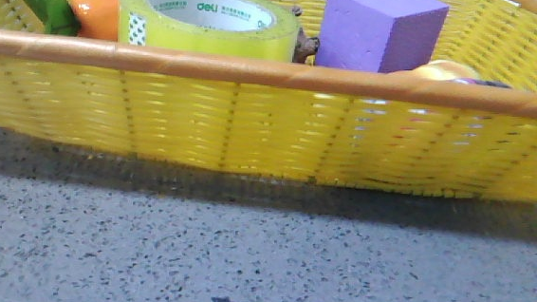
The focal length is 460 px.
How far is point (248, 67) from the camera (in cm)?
16.9
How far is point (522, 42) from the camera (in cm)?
35.4
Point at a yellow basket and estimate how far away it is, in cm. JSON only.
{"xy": [226, 114], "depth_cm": 19.3}
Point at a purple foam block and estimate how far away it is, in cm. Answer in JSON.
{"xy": [373, 31], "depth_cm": 31.4}
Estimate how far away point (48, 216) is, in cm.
20.3
